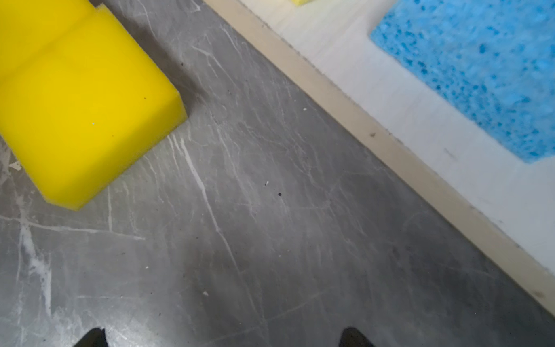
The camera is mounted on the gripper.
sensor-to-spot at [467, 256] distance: 7 in
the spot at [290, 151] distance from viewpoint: 7 in
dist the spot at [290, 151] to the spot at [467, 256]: 5 in
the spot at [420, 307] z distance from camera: 7 in
